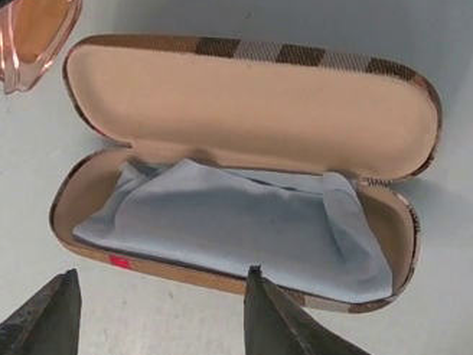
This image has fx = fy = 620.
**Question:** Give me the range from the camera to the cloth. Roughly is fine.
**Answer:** 27 cm

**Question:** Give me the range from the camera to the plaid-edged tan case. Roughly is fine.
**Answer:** 26 cm

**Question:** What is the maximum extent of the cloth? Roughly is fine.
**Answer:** 12 cm

